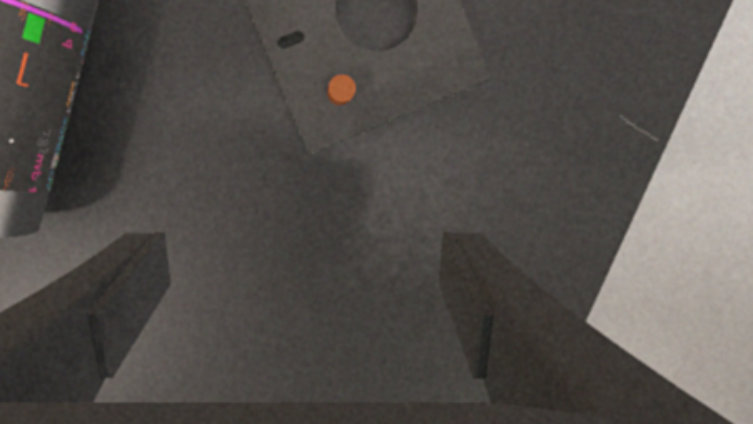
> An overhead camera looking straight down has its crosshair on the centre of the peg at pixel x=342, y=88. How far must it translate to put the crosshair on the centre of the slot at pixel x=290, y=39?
3 centimetres
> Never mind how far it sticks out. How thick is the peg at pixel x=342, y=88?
1 centimetre
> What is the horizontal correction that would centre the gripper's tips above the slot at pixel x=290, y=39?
7 centimetres
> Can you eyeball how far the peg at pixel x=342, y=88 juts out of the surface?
1 centimetre
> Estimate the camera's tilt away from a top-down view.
10°
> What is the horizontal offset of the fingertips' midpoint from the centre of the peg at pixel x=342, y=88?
5 centimetres
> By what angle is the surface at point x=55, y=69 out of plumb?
16°
